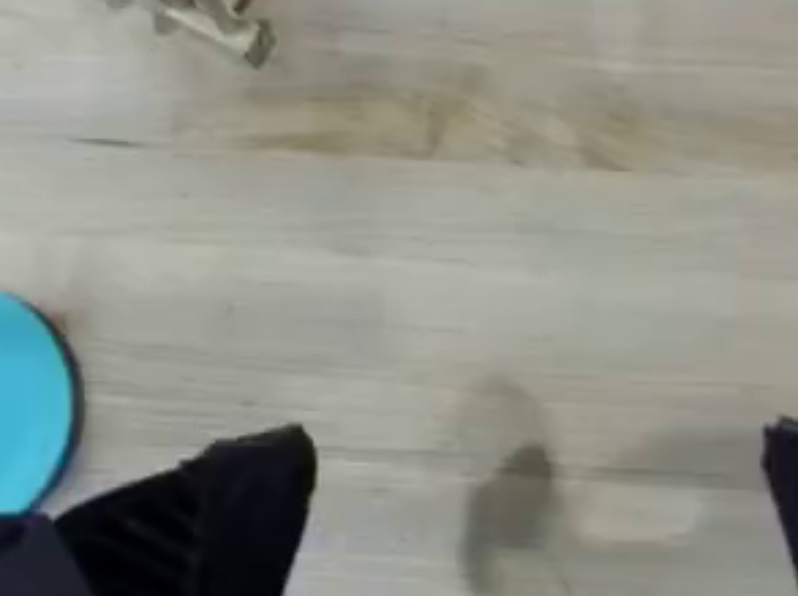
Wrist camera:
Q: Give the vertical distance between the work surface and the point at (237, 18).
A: approx. 1.6 cm
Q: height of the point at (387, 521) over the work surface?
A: approx. 0.0 cm
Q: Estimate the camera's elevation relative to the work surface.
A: approx. 42.9 cm
